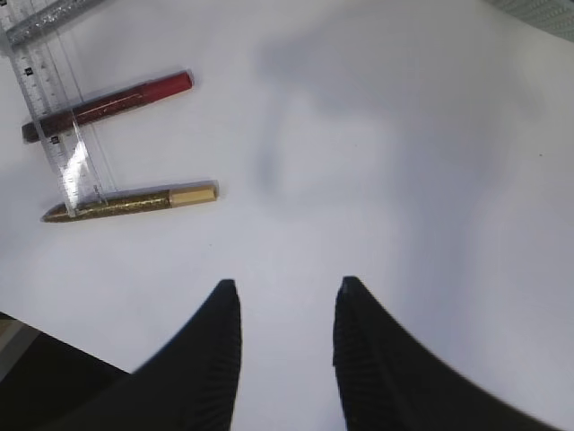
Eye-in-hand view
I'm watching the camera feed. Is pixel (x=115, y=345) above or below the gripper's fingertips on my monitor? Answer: In the camera image, pixel (x=115, y=345) is below the gripper's fingertips.
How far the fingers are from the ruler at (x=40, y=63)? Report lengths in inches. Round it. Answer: Around 11 in to the ruler.
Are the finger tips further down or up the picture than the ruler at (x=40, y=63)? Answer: In the picture, the finger tips appear further down.
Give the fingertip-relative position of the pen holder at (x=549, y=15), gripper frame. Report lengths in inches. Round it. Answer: Roughly 6 in right, 3 in up and 6 in forward.
